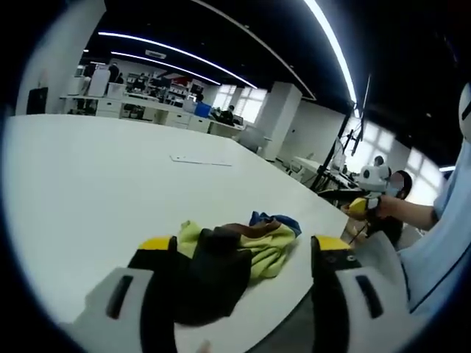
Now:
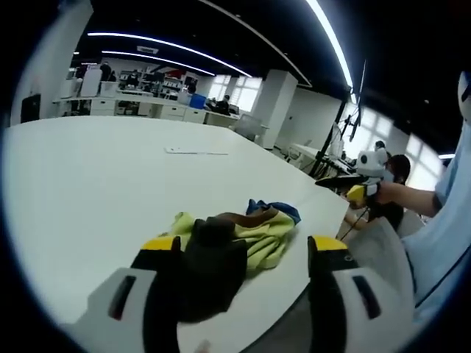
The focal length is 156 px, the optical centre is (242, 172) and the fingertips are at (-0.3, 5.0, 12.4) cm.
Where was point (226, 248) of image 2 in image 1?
[232, 257]
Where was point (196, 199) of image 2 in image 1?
[201, 209]
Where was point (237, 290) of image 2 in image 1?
[240, 297]
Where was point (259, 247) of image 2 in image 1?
[262, 257]
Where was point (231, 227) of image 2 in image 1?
[237, 237]
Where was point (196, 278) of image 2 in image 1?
[202, 283]
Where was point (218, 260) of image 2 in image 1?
[224, 268]
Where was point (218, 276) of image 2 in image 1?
[223, 282]
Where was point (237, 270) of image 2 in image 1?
[241, 277]
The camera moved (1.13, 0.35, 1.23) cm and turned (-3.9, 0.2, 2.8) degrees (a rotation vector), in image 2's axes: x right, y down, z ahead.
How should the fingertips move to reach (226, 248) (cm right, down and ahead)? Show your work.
In image 1: (232, 257)
Lens distortion: large, but it mostly cancels out here
Corrected for the turn = (232, 257) rotated by (3.9, -0.2, -2.8) degrees = (236, 244)
Shift in x = 236 - 226 = 10 px
Pixels from centre = 236 - 242 = -6 px
Depth = (focal length * move right - pixels from centre * move ahead) / shift = (156 * 1.13 - (-6) * 1.23) / 10 = (176.28 - (-7.38)) / 10 = 183.66 / 10 = 18.4 cm
Right of the camera ≈ -2.0 cm
Down from the camera ≈ 9.9 cm
From the fingertips = (right, down, depth) - fingertips = (-2.0, 9.9, 18.4) - (-0.3, 5.0, 12.4) = (-1.7, 4.9, 6.0) cm
Between the fingers? no
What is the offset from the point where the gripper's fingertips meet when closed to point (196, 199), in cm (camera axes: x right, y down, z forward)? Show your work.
In image 1: (201, 209)
Lens distortion: small
Corrected for the turn = (201, 209) rotated by (3.9, -0.2, -2.8) degrees = (203, 200)
Shift in x = 203 - 196 = 7 px, too small to triangulate
Estimated depth ≈ 35.3 cm
Right of the camera ≈ -10.9 cm
Down from the camera ≈ 6.4 cm
From the fingertips = (right, down, depth) - fingertips = (-10.9, 6.4, 35.3) - (-0.3, 5.0, 12.4) = (-10.6, 1.4, 22.9) cm
Between the fingers? no
